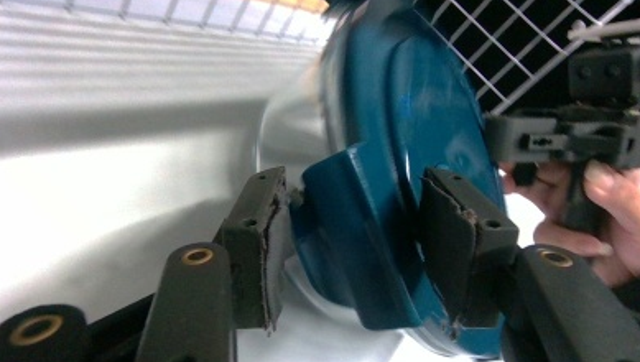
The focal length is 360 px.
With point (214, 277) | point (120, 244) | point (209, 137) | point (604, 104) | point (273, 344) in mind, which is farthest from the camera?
point (604, 104)

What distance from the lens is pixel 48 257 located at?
0.333 feet

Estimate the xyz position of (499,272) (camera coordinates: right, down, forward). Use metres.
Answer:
(0.037, 0.019, 0.072)

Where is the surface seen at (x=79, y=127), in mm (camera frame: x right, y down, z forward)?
(-91, -20, 134)

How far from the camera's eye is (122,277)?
11.0cm

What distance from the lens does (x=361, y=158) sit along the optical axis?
9.2cm

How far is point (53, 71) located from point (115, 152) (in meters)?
0.044

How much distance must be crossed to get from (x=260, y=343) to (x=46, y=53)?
0.481 ft

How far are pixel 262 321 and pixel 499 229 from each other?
0.054 meters

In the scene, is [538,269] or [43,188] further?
[43,188]

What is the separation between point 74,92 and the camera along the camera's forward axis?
0.466ft

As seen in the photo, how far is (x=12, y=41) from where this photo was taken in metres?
0.140

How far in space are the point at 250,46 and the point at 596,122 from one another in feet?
0.721

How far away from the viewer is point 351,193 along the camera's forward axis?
3.60 inches

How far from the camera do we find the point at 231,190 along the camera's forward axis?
0.160 metres

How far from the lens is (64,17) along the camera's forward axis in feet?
0.540

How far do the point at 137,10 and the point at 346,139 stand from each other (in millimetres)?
168

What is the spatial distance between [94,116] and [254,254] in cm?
10.9

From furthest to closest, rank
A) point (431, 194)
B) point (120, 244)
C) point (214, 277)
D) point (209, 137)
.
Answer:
point (209, 137), point (120, 244), point (431, 194), point (214, 277)

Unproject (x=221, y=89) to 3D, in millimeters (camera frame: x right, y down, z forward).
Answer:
(-56, -52, 202)

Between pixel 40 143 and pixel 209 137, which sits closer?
pixel 40 143

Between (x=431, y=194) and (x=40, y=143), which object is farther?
(x=40, y=143)

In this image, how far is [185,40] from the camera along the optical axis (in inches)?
8.28
